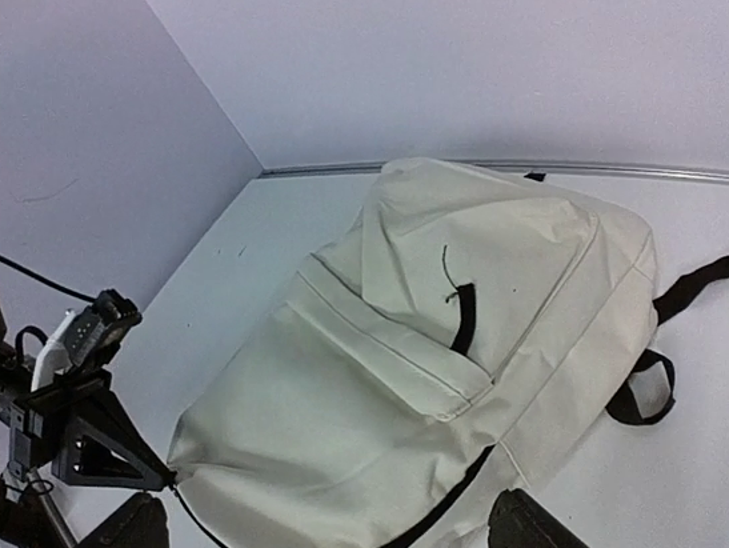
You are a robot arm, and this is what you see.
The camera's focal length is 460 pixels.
Prompt: How much distance separates the camera from point (432, 226)? Give it in meters.
Response: 0.331 metres

Prompt: How much distance separates the camera from point (681, 331)? Give it in meters.
Response: 0.342 metres

Prompt: How much distance separates the camera from point (267, 19)? Give it in meters.
Response: 0.630 metres

Prompt: How much distance separates the camera from point (243, 383)? Give it in meters.
Response: 0.323 metres

